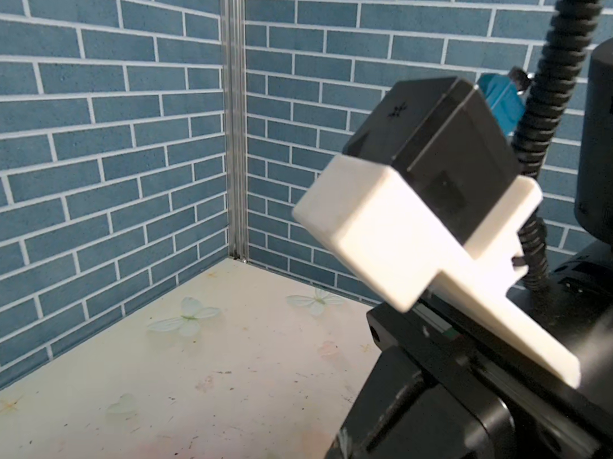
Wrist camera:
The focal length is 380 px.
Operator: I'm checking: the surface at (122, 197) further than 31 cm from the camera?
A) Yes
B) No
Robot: A
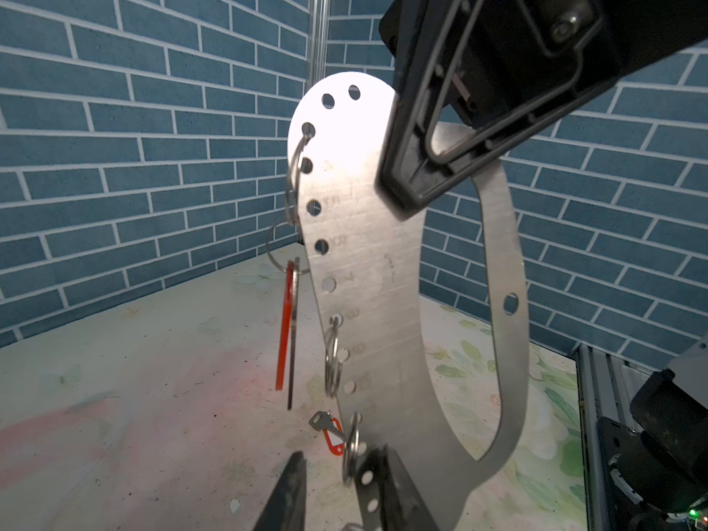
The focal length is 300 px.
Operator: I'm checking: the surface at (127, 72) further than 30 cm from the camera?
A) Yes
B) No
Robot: A
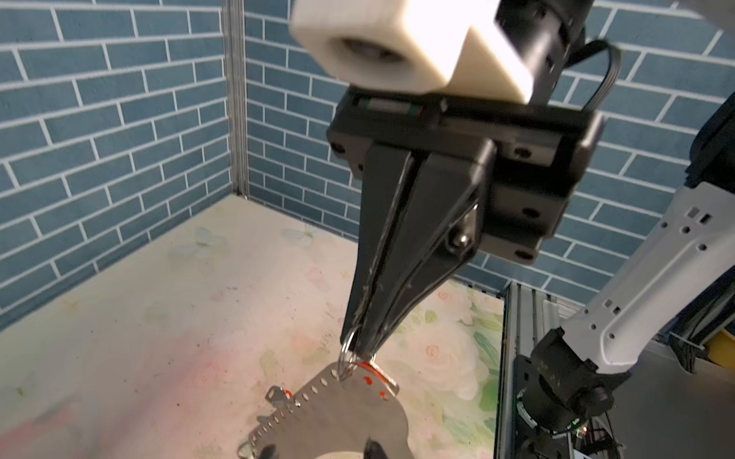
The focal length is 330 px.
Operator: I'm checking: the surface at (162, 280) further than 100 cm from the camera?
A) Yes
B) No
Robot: B
